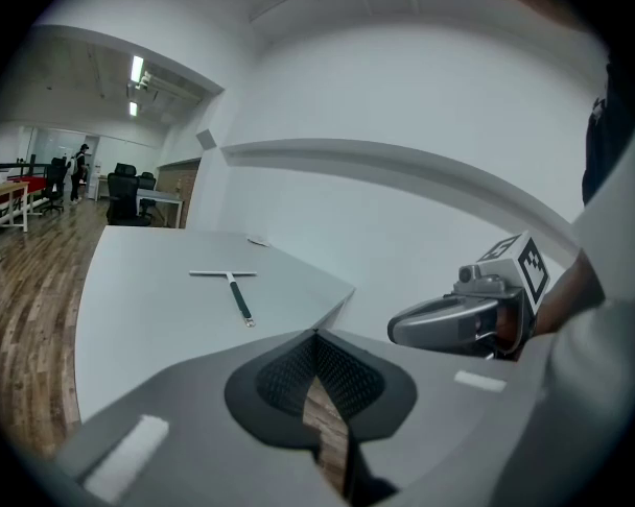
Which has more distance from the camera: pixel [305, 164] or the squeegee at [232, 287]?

pixel [305, 164]

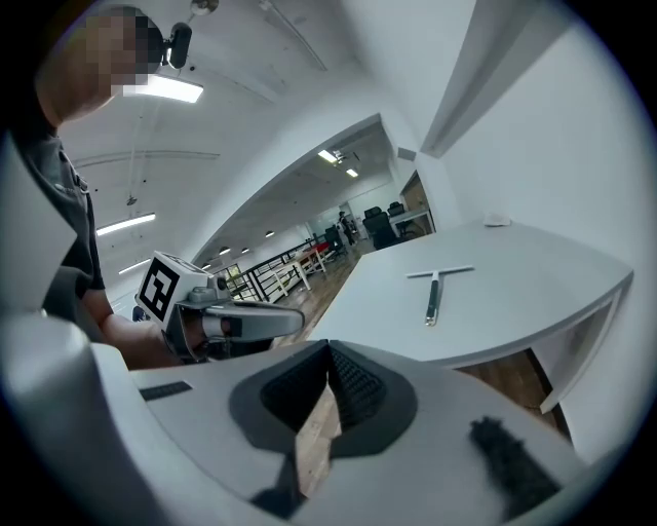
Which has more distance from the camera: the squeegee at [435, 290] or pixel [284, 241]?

pixel [284, 241]

